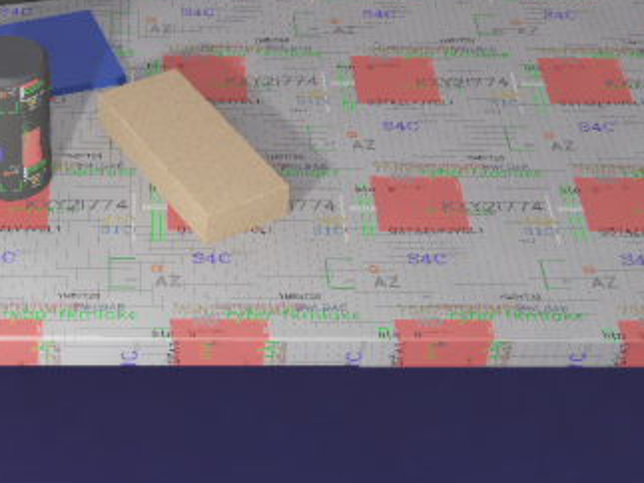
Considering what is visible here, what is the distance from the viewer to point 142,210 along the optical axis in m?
1.41

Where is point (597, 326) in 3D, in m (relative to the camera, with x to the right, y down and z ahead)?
(0.205, 0.063, 1.350)

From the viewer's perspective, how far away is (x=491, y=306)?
135.7 cm

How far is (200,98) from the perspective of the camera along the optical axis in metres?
1.47

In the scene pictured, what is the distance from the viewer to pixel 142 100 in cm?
146.2

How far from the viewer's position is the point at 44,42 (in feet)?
5.10

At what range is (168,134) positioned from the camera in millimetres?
1431

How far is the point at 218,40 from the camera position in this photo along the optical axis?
158.9 cm

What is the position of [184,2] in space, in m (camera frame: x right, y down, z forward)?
(-0.127, -0.221, 1.631)

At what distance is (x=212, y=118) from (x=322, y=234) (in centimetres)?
14.0

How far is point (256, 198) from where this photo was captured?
4.530 feet

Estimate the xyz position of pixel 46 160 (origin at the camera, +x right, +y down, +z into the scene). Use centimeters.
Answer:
(-21.9, -6.4, 139.7)

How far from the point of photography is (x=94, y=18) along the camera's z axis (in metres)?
1.59
